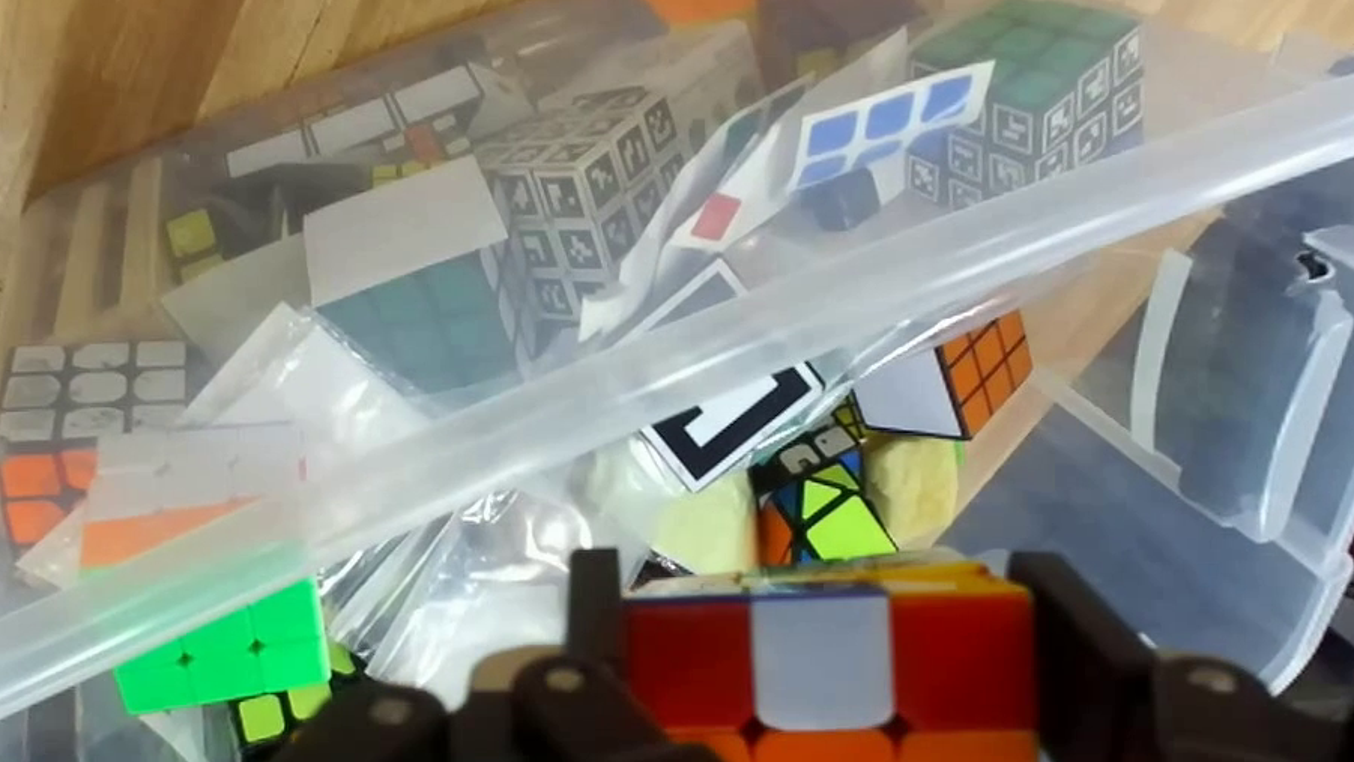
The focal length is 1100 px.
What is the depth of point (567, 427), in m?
0.230
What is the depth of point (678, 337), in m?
0.233
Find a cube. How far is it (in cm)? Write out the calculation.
Location: (936, 391)
Endpoints: (864, 425), (1030, 359)
Apparent span = √((1030 − 864)² + (425 − 359)²) = 179 px
Physical span ≈ 7.5 cm
Depth = focal length × physical span / apparent span = 1100 × 7.5 / 179 = 46.1 cm
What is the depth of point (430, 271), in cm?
30.3
